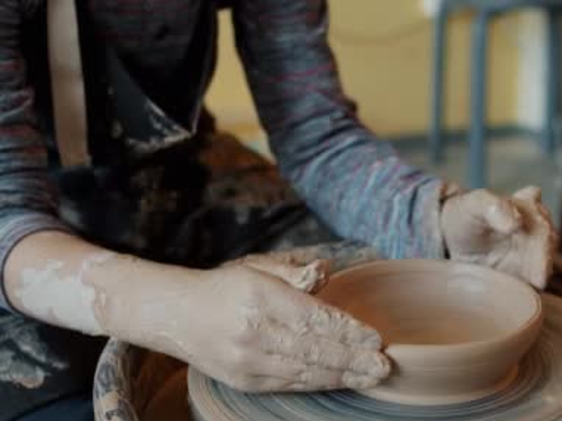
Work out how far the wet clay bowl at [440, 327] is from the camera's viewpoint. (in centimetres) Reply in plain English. 94.0 centimeters or so.
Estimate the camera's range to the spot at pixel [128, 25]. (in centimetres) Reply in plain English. 100.9 centimeters or so.
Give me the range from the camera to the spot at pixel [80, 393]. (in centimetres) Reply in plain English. The depth is 90.2 centimeters.
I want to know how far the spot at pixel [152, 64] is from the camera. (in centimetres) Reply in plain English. The camera is 104.4 centimeters from the spot at pixel [152, 64].
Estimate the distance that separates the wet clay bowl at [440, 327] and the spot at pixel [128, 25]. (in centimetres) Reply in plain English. Just about 30.4 centimeters.
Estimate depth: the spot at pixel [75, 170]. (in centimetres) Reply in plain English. It's 105.5 centimeters away.
